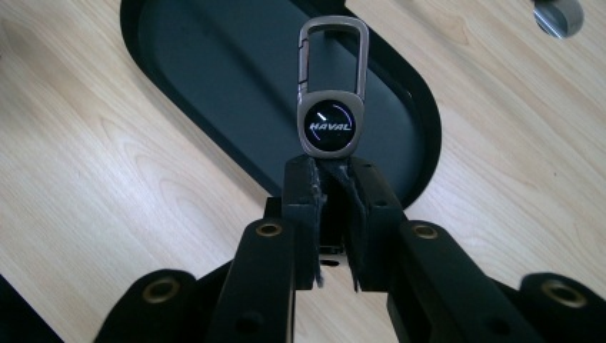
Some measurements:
(1) The round black badge seen at x=330, y=126 is how far from the camera (inches)?
Solution: 3.8 in.
(2) The point at x=95, y=326 is how far from the camera (inches)?
Solution: 9.6 in.
(3) The point at x=186, y=179 is how far from the camera (inches)?
Solution: 10.3 in.
(4) The point at x=436, y=205 is how far from the camera (inches)?
Solution: 10.6 in.
(5) The point at x=93, y=113 is how far from the camera (inches)?
Solution: 10.5 in.
(6) The point at x=399, y=129 is how far from the camera (inches)?
Solution: 10.8 in.
(7) How far does the point at x=250, y=87 lie from the point of view of this shot (inches)?
Solution: 10.7 in.
(8) For the log: distance between the point at x=213, y=86 and the round black badge seen at x=330, y=126 (inches)?
Solution: 8.0 in.
